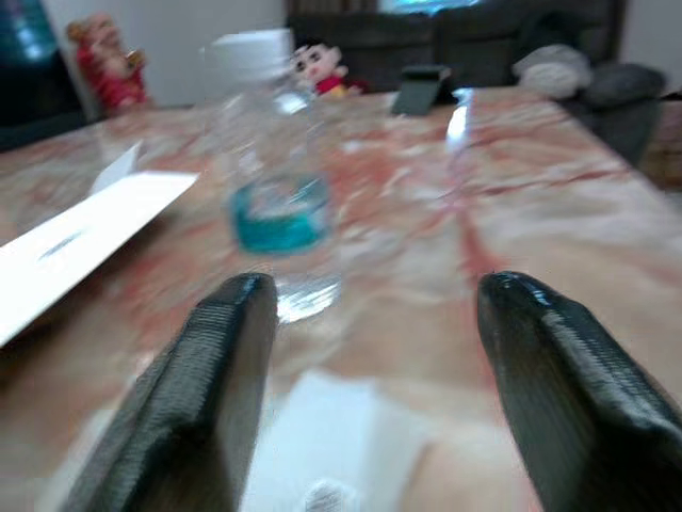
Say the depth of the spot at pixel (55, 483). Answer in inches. Somewhere near 6.4 inches.
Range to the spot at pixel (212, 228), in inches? It's about 13.8 inches away.
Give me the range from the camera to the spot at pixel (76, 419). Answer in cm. About 18.8 centimetres from the camera.
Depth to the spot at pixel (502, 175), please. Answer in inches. Maybe 15.5 inches.
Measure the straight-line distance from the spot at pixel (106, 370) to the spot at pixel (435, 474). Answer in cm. It's about 16.5 centimetres.
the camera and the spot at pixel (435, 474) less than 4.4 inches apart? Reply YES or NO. NO
